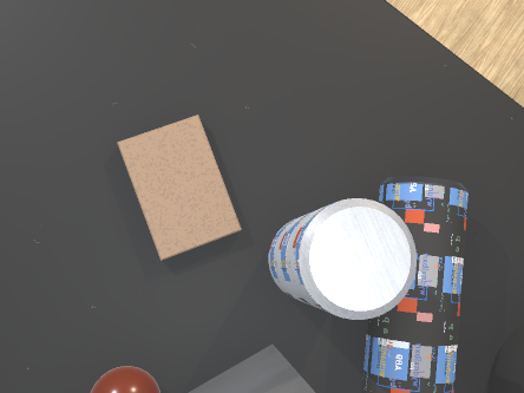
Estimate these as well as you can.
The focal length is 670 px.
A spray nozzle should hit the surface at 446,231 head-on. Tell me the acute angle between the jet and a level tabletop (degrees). 74°
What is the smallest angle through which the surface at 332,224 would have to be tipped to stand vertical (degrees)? 89°
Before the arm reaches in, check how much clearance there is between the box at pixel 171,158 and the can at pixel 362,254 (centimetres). 2.0cm
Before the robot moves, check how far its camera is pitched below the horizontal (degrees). 82°
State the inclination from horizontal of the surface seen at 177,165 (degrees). 0°
